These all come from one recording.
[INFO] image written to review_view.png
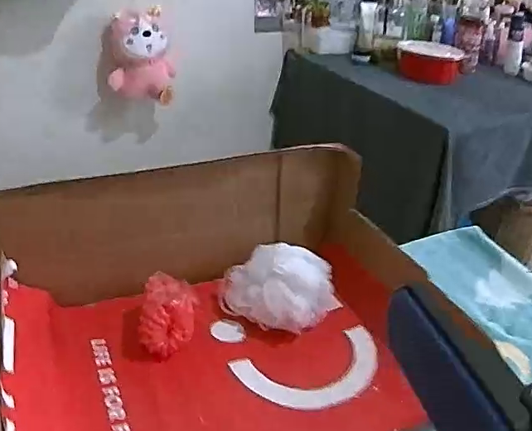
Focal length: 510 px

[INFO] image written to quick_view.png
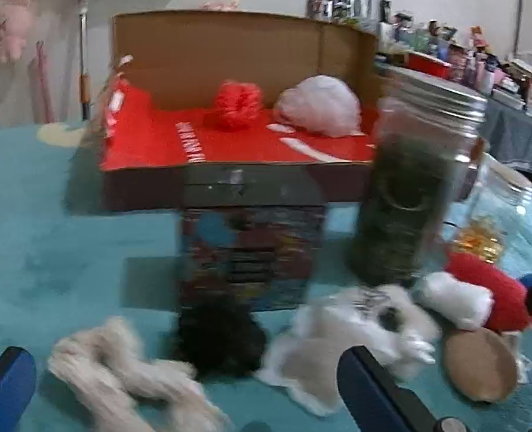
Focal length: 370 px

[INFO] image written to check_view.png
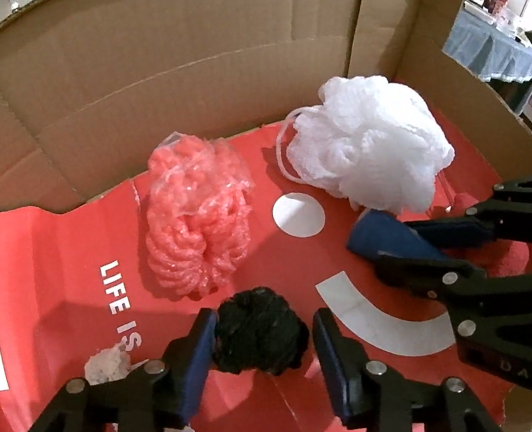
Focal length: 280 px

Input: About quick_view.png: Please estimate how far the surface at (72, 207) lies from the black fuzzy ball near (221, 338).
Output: About 7.1 inches
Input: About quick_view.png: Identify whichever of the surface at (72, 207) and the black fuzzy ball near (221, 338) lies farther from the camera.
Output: The surface at (72, 207)
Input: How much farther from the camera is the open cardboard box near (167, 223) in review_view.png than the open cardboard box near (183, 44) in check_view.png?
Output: 14.1 inches
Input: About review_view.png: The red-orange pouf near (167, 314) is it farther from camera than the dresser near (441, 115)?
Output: Nope
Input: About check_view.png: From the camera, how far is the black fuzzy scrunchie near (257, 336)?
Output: About 4.0 inches
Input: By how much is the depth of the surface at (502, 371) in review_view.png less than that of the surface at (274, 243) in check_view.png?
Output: 2.8 inches
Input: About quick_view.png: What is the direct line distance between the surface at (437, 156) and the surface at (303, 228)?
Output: About 3.3 inches
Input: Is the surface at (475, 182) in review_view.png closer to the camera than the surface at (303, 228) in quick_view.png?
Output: Nope
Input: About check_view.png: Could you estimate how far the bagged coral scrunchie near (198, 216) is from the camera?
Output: About 4.1 inches
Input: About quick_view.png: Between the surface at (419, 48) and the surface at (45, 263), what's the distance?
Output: About 61.0 inches
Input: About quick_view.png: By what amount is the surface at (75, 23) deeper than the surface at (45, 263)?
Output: About 33.3 inches
